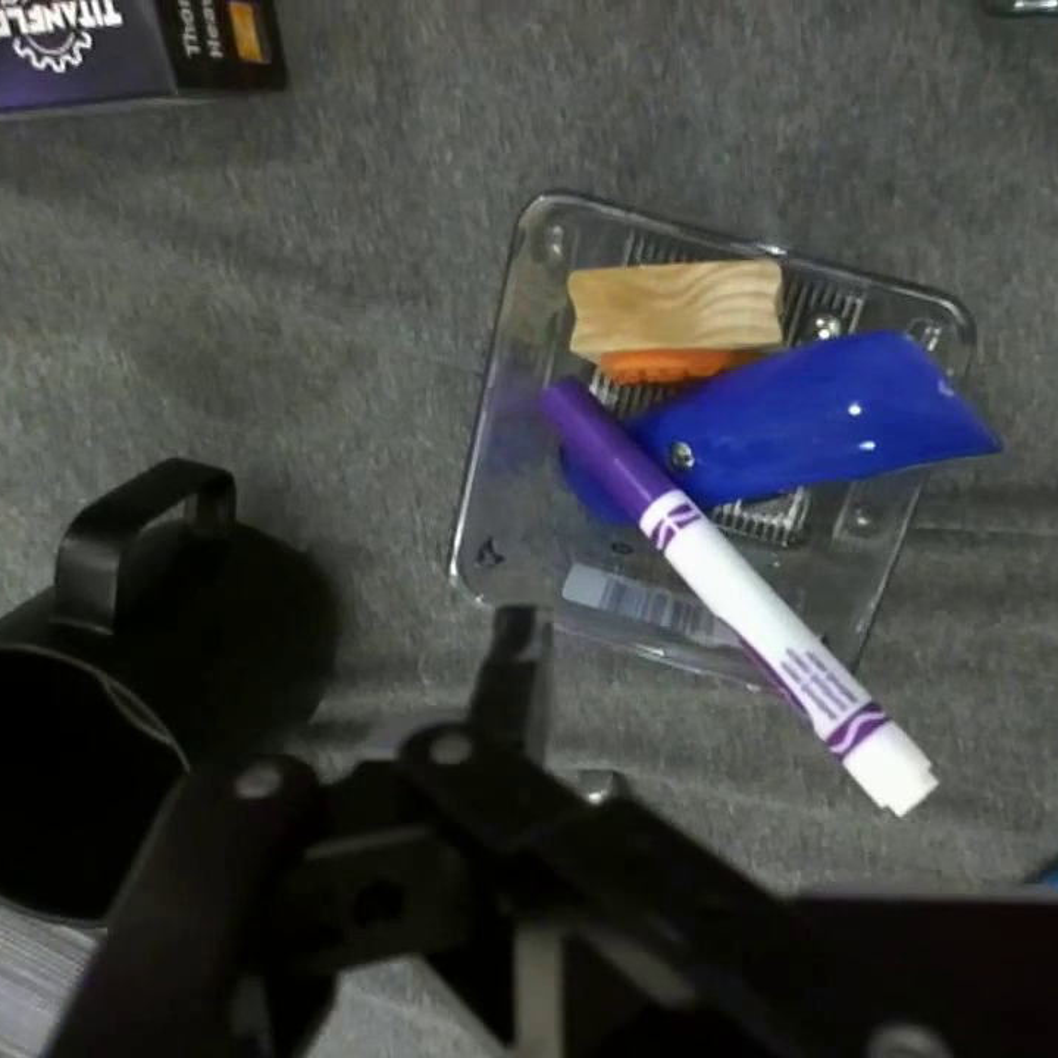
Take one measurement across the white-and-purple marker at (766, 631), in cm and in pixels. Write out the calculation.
Physical size ~ 13.7 cm
Opposite edges: (547, 390), (921, 802)
Size in pixels = sqrt((921 - 547)**2 + (802 - 390)**2) = 556 px
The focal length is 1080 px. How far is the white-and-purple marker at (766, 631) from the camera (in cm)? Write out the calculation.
Distance = focal length * physical size / size in pixels = 1080 * 13.7 / 556 = 26.6 cm
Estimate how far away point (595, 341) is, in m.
0.263
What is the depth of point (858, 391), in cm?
24.3
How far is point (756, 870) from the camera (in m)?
0.376
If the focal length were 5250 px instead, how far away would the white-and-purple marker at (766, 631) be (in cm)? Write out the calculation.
Distance = focal length * physical size / size in pixels = 5250 * 13.7 / 556 = 129.4 cm
